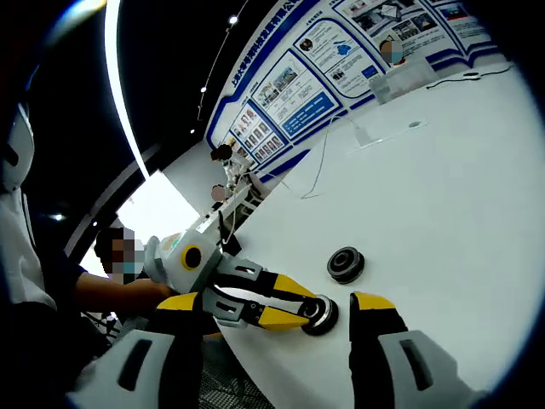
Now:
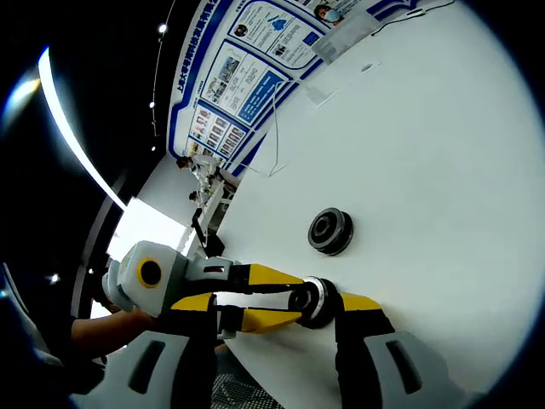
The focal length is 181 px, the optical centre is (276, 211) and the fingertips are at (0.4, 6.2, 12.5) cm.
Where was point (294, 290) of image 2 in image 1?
[305, 302]
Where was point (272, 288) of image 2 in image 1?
[290, 296]
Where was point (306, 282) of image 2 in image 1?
[317, 298]
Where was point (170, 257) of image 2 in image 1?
[210, 249]
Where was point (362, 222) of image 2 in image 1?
[372, 264]
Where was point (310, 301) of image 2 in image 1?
[317, 312]
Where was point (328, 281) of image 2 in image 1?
[334, 302]
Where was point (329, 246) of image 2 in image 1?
[342, 276]
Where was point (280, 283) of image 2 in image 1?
[298, 293]
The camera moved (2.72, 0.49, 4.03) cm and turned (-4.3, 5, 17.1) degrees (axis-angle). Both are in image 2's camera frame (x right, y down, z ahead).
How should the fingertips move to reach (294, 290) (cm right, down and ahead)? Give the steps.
In image 1: (305, 302)
Lens distortion: too large to triangulate
Estimated depth ≈ 14.0 cm
Right of the camera ≈ 1.5 cm
Down from the camera ≈ 6.6 cm
Offset = (right, down, depth) - fingertips = (1.5, 6.6, 14.0) - (0.4, 6.2, 12.5) = (1.1, 0.4, 1.5) cm
Between the fingers? maybe
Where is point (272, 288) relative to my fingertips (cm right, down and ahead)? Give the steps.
In image 1: (290, 296)
Lens distortion: too large to triangulate
Estimated depth ≈ 13.9 cm
Right of the camera ≈ -0.3 cm
Down from the camera ≈ 6.3 cm
Offset = (right, down, depth) - fingertips = (-0.3, 6.3, 13.9) - (0.4, 6.2, 12.5) = (-0.7, 0.1, 1.4) cm
Between the fingers? maybe
